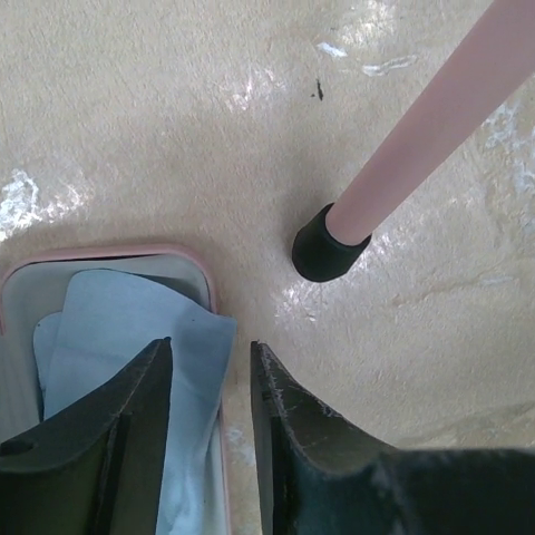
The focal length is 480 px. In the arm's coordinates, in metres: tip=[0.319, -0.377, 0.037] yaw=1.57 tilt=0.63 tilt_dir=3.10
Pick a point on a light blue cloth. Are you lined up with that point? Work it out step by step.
Light blue cloth: at (122, 312)
Going straight down, the gripper lands at: (210, 342)
Offset right in the picture ≈ -0.029 m
Offset up in the picture ≈ 0.009 m
Picture right, in the arm's axes = (cos(yaw), sin(yaw)) = (cos(1.57), sin(1.57)) = (0.001, 1.000)
Picture up, in the arm's axes = (-sin(yaw), cos(yaw)) = (-1.000, 0.001)
Move = offset right * picture right + offset up * picture up = -0.029 * (0.001, 1.000) + 0.009 * (-1.000, 0.001) = (-0.009, -0.029) m
Target = tip + move = (0.319, -0.377) + (-0.009, -0.029) = (0.310, -0.406) m
Length of the move = sqrt((-0.009)^2 + (-0.029)^2) = 0.030 m
Lined up (within 0.02 m)? 0.030 >= 0.02, so no
